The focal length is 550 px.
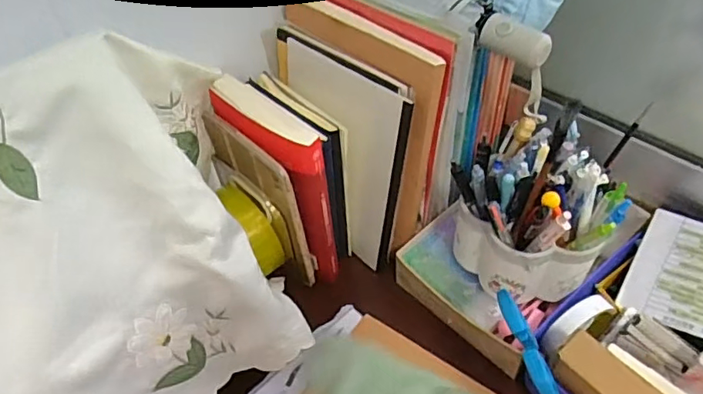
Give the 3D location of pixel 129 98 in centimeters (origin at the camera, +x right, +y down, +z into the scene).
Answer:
(-18.8, -8.3, 47.0)

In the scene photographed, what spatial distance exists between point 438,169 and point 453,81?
112mm

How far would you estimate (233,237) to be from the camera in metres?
0.537

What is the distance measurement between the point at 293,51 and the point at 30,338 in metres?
0.376

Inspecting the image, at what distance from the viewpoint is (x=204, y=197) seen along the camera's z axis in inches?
19.90

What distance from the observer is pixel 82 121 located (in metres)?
0.456

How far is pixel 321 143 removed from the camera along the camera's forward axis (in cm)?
53.6

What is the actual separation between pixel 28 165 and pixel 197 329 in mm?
214

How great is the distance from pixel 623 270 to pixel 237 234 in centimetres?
40.5

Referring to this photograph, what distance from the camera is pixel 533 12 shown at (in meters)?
0.541

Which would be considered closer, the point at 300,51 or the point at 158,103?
the point at 158,103

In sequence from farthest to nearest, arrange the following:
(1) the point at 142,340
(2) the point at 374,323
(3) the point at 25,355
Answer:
(2) the point at 374,323
(1) the point at 142,340
(3) the point at 25,355

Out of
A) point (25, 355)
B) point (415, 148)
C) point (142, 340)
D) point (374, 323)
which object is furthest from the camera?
point (374, 323)

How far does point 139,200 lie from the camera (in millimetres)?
492

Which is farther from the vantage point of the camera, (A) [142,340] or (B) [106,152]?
(A) [142,340]

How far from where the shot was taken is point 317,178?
0.552 meters

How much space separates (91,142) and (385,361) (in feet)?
1.081

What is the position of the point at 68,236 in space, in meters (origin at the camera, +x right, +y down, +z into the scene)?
(-0.239, 0.033, 0.467)

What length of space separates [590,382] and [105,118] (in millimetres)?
465

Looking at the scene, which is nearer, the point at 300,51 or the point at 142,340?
the point at 142,340

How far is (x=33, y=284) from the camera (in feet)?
1.497

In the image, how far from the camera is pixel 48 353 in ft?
1.536

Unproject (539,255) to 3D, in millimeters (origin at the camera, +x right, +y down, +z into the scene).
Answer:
(178, 56, 524)
